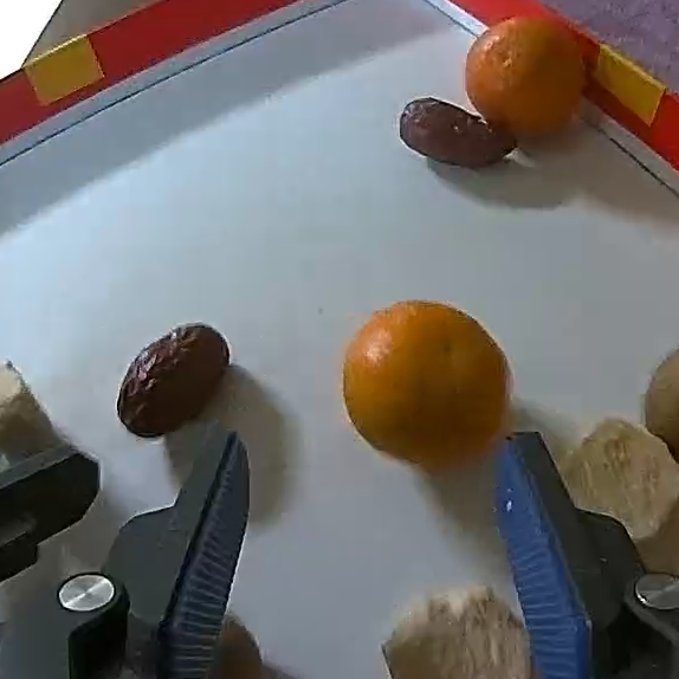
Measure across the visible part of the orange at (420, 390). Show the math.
Physical span ≈ 3.2 cm
Edges: (368, 443), (484, 327)
Span in the image = √((484 − 368)² + (443 − 327)²) = 164 px
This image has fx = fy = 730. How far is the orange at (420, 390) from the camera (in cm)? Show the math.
Depth = focal length × physical span / span in the image = 730 × 3.2 / 164 = 14.2 cm
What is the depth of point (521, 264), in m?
0.183
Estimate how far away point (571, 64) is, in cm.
19.3
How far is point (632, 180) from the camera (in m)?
0.195
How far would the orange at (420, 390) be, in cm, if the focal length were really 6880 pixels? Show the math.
Depth = focal length × physical span / span in the image = 6880 × 3.2 / 164 = 134.2 cm
